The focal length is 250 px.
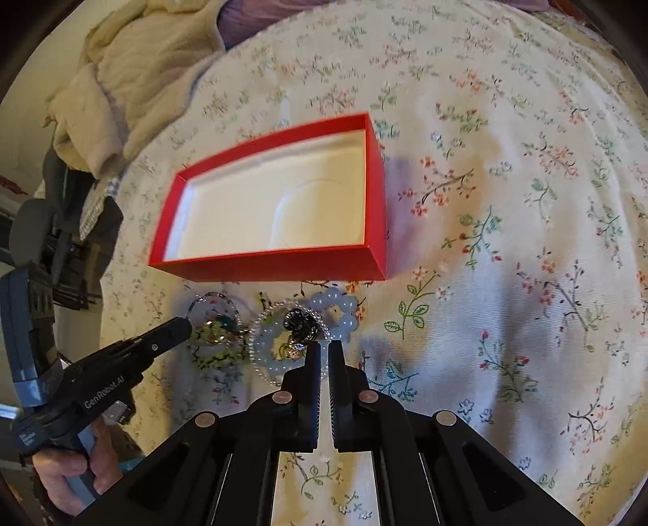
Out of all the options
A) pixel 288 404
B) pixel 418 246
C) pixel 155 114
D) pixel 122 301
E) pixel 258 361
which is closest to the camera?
pixel 288 404

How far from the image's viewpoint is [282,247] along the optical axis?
0.488 ft

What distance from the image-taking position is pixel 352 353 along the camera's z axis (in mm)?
154

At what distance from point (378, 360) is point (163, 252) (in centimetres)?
19.0

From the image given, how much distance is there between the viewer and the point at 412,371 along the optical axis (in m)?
0.135

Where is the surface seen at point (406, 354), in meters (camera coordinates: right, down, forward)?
(0.048, 0.041, 0.139)

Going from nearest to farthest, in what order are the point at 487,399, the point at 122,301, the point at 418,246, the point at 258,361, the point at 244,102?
the point at 487,399 < the point at 418,246 < the point at 258,361 < the point at 244,102 < the point at 122,301

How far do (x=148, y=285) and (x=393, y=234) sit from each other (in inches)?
11.41

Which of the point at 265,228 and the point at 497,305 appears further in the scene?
the point at 265,228

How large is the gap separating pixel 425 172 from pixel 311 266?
0.111 metres

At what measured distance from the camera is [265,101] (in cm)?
24.8

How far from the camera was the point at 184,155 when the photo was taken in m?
0.295

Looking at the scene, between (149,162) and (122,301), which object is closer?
(122,301)

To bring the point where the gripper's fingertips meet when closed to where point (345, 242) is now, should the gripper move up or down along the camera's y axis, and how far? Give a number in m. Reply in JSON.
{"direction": "up", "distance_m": 0.059}

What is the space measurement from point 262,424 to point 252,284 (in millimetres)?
139

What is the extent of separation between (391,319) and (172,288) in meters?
0.221

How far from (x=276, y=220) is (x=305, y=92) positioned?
192 mm

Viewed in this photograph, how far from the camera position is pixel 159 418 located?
0.201 metres

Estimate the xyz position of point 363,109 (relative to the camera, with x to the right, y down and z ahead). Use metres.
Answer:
(0.036, -0.166, 0.193)

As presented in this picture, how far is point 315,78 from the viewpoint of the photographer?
0.224 m

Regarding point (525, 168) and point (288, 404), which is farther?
point (525, 168)

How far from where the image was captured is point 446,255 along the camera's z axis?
14.0 centimetres

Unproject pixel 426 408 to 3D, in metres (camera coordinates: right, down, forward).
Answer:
(0.059, 0.072, 0.124)

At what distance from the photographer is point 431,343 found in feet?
0.439

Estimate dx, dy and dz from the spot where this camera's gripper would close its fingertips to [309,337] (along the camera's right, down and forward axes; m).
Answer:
(-0.011, -0.001, 0.033)

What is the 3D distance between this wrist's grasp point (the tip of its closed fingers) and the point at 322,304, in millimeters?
45

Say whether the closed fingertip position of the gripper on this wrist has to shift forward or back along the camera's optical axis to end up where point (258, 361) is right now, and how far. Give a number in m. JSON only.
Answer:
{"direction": "forward", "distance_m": 0.044}
